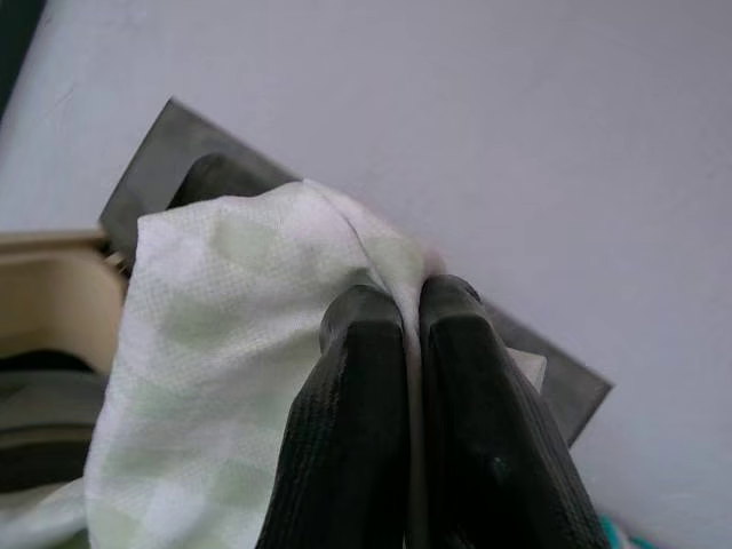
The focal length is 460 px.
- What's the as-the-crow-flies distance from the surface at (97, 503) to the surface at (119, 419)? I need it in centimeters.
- 2.4 centimetres.
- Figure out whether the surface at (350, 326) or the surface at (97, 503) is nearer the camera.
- The surface at (350, 326).
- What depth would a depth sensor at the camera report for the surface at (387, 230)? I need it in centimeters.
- 9.2 centimetres.
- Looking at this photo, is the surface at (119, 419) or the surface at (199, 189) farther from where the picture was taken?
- The surface at (199, 189).
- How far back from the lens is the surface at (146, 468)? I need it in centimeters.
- 10.7 centimetres.
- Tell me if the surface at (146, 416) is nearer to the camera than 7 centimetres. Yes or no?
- No.
